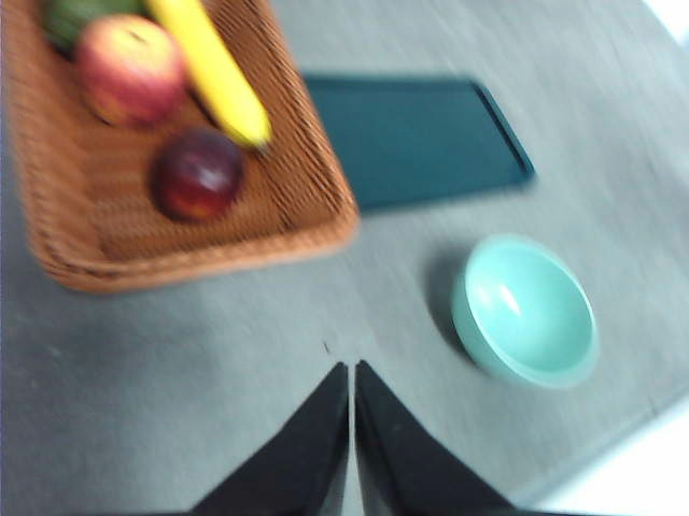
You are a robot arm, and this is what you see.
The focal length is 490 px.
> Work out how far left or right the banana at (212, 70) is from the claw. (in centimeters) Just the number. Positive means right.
-10.8
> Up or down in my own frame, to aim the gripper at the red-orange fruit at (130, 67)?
up
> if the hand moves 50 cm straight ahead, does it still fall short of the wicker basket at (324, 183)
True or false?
false
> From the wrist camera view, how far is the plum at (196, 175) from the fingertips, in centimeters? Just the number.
22.6
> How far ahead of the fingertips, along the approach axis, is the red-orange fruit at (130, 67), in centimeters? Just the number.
23.7
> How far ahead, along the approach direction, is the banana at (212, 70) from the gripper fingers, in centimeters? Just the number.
29.5
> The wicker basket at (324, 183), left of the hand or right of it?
left
